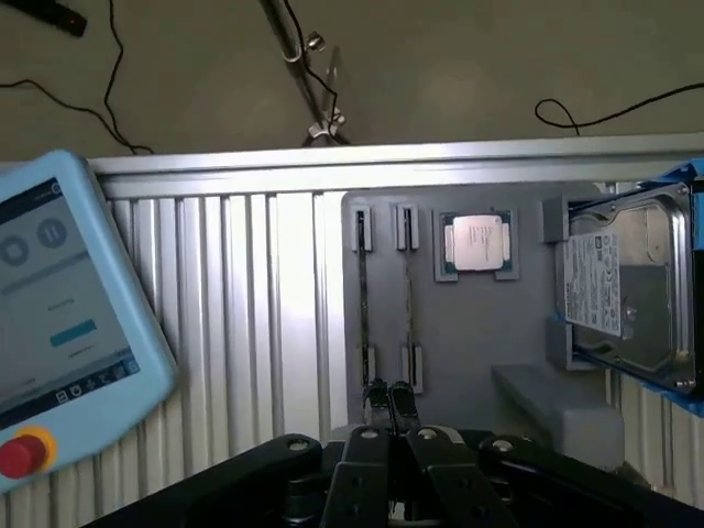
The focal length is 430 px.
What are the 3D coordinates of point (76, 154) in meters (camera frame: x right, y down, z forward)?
(-0.209, -0.087, 0.327)

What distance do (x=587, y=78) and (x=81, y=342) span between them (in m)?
1.306

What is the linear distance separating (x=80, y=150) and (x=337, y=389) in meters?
1.227

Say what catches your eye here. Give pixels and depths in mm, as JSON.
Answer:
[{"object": "grey holder", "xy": [505, 320], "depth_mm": 344}, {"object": "ram", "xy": [410, 297], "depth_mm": 347}]

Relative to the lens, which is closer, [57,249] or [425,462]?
[425,462]

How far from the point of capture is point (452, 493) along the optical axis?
0.259 feet

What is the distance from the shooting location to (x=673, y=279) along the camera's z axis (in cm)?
20.1

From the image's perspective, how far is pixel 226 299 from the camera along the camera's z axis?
1.190ft

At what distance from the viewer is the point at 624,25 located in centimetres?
114.9

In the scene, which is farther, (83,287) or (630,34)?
(630,34)

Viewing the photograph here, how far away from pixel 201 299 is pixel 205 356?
0.048 meters

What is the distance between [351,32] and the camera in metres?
1.183

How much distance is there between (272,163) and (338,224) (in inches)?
2.95

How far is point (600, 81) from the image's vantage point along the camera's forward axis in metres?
1.149

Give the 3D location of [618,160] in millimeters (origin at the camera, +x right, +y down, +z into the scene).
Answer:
(215, -88, 345)

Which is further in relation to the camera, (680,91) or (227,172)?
(680,91)

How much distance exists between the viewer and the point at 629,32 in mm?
1147

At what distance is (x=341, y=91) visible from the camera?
1182 millimetres
